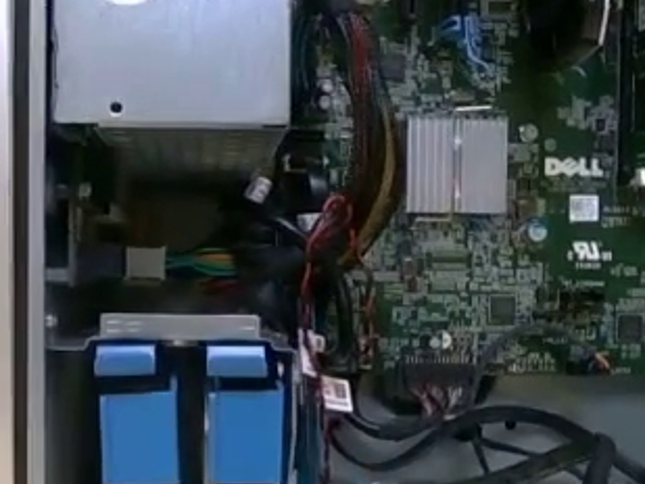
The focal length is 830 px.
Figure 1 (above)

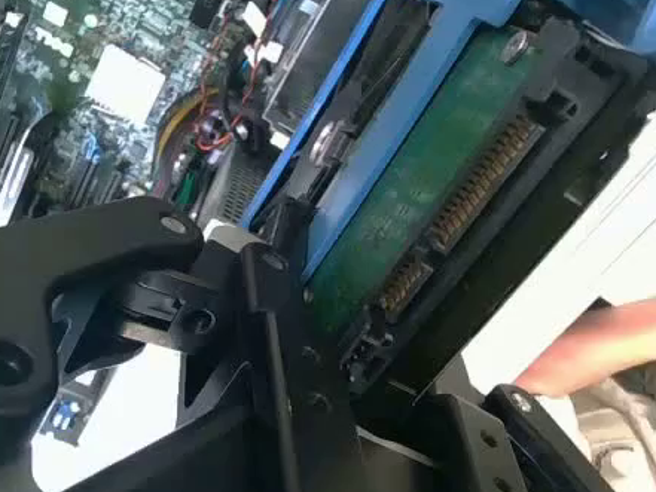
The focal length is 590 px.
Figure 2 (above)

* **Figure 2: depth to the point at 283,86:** 0.305 m
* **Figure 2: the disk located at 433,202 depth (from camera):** 0.106 m
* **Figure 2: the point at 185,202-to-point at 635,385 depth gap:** 0.370 m
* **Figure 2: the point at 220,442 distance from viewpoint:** 0.076 m
